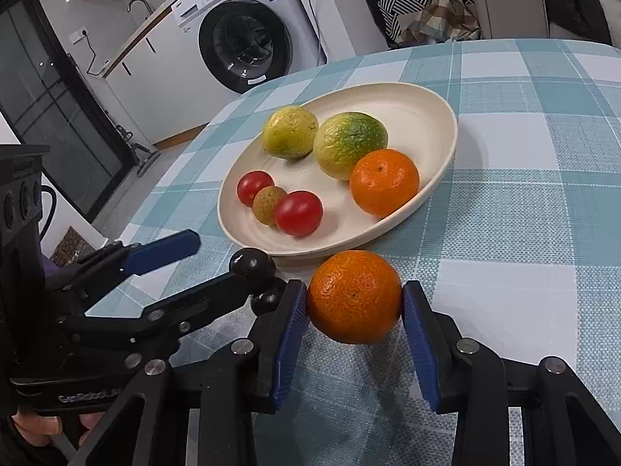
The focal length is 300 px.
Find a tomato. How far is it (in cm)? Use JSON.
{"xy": [300, 213], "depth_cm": 18.7}
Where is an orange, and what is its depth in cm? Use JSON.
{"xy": [354, 294], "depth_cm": 11.1}
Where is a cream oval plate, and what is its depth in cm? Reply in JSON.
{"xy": [419, 120], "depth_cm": 23.6}
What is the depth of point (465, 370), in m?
0.07
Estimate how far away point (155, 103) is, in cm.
160.6
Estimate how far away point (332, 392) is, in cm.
13.0
